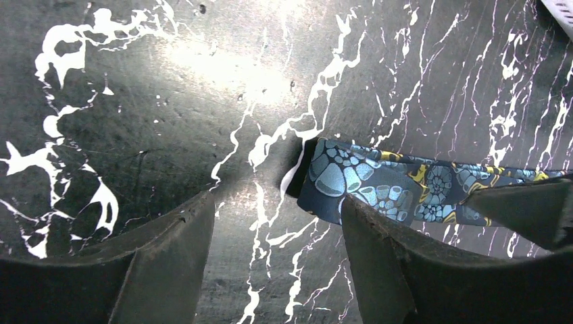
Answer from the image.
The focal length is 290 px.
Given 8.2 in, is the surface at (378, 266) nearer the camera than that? Yes
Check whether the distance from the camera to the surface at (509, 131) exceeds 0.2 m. Yes
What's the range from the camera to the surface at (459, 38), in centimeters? 23 cm
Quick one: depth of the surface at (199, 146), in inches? 6 in
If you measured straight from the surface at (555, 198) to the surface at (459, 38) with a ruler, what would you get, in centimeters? 14 cm
